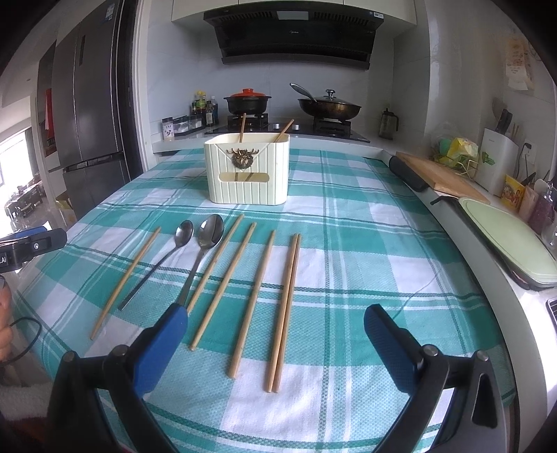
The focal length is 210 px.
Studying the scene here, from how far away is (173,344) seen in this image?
3.41 inches

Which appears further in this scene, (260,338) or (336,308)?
(336,308)

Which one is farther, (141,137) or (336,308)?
(141,137)

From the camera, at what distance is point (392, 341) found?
0.074 metres

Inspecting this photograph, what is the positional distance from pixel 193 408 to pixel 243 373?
5.8 cm

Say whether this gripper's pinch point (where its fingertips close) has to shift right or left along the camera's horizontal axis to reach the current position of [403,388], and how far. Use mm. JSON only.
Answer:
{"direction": "right", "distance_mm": 49}

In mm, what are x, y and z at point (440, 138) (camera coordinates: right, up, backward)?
(700, 435, -625)

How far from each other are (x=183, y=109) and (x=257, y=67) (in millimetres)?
531

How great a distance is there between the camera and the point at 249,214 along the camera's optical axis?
1.268ft

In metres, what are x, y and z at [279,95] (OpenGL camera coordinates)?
(0.029, 0.911, -1.118)

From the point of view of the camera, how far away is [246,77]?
1061 mm

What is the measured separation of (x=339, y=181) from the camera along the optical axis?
0.533 meters

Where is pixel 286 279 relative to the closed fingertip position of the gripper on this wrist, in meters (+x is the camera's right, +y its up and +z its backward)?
(0.013, -0.010, -0.127)

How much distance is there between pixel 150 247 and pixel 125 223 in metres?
0.131

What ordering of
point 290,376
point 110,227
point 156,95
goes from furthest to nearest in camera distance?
point 156,95 → point 110,227 → point 290,376

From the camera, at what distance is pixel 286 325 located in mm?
206

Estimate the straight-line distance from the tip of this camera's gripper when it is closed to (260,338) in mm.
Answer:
90

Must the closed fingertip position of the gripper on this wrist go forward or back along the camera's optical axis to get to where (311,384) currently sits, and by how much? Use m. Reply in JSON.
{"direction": "forward", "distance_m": 0.026}

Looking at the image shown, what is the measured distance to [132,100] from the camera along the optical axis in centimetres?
63.3

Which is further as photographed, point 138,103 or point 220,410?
point 138,103

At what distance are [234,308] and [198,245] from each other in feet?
0.435

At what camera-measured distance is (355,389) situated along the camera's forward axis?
14.7cm

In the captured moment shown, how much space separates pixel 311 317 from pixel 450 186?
1.521 ft

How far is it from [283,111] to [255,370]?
1.379 m

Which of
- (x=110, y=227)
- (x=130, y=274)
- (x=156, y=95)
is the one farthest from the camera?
(x=156, y=95)

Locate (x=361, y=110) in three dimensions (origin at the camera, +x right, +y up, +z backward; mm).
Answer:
(543, 821, -1082)

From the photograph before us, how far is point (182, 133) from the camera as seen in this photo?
0.915m
